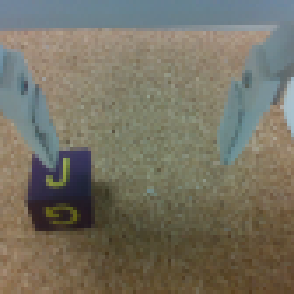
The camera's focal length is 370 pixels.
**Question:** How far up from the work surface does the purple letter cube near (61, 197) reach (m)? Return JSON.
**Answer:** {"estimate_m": 0.034}

